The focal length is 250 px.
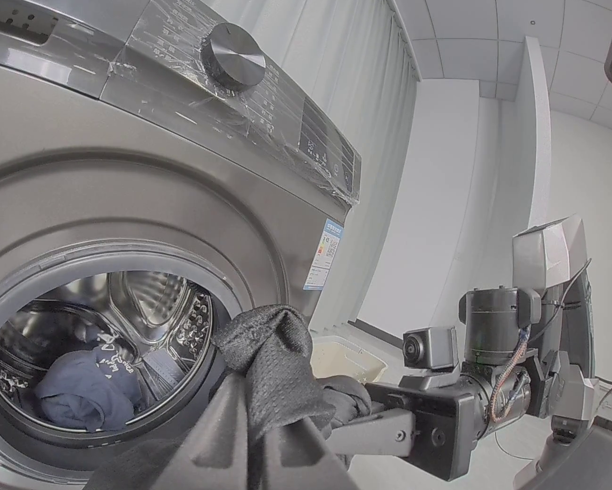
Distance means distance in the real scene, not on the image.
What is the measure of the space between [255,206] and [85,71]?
19.4 centimetres

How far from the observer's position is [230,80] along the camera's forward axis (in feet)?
0.55

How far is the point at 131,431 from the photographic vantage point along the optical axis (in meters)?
0.24

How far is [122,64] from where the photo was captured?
109 mm

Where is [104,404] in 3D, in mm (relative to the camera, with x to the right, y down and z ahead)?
(-271, 234, 233)

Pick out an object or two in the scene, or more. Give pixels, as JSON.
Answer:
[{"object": "garment", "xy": [271, 364]}]

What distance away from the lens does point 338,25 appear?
1.12m

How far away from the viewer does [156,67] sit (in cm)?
12.8

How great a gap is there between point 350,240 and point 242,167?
1.67 meters

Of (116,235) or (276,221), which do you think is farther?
(276,221)

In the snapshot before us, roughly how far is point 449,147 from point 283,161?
2701 millimetres

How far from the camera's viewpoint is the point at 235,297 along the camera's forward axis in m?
0.27

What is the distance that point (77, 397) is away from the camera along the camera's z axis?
214mm

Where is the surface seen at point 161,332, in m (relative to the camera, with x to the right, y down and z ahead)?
(-0.348, 0.221, 0.517)

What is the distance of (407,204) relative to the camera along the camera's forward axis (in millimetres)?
2443

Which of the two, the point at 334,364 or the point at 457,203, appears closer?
the point at 334,364

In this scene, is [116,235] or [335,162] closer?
[116,235]

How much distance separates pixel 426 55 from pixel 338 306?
2.71m
